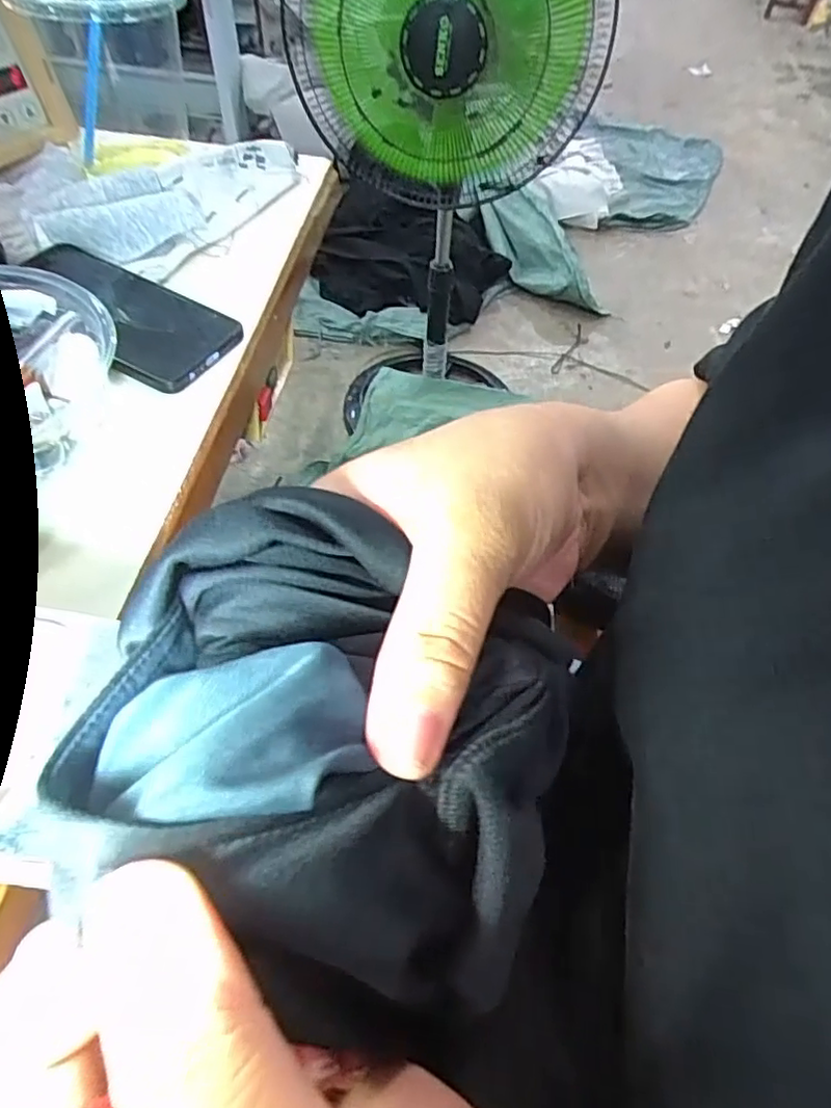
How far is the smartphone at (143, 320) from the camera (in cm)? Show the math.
Edges: (27, 262), (224, 357)
True span across the view ≈ 14.9 cm
Span in pixels = √((224 − 27)² + (357 − 262)²) = 219 px
Focal length ≈ 650 px
Depth = focal length × true span / span in pixels = 650 × 14.9 / 219 = 44.2 cm
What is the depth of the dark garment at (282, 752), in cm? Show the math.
Edges: (53, 751), (507, 984)
True span across the view ≈ 11.8 cm
Span in pixels = √((507 − 53)² + (984 − 751)²) = 510 px
Depth = focal length × true span / span in pixels = 650 × 11.8 / 510 = 15.0 cm
